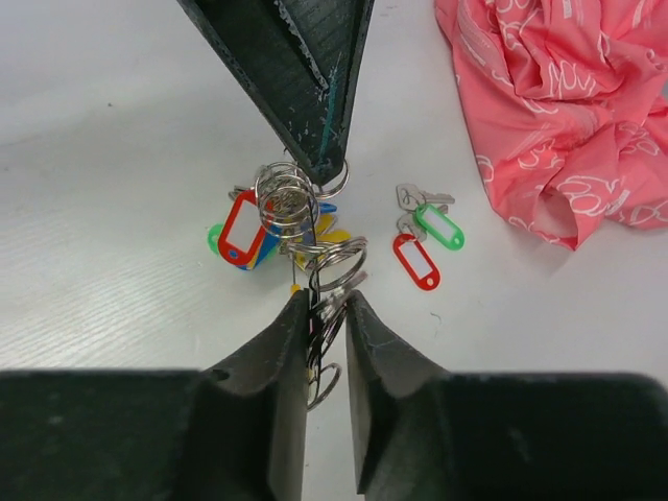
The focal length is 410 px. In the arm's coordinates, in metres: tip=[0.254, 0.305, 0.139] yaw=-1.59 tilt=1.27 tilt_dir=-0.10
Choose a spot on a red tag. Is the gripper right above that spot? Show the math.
Red tag: at (407, 245)
Where the gripper would land: (276, 346)
Gap right in the image ≈ 0.097 m
Gap up in the image ≈ 0.081 m
Image right, in the arm's axes = (cos(yaw), sin(yaw)) = (cos(-1.59), sin(-1.59)) = (-0.019, -1.000)
Image up, in the arm's axes = (-sin(yaw), cos(yaw)) = (1.000, -0.019)
Move = gap right × image right + gap up × image up = 0.097 × (-0.019, -1.000) + 0.081 × (1.000, -0.019) = (0.079, -0.099) m
Target = tip + move = (0.254, 0.305) + (0.079, -0.099) = (0.333, 0.206) m
Length of the move = √(0.079² + (-0.099)²) = 0.127 m
Lined up (within 0.02 m)? 0.127 ≥ 0.02, so no
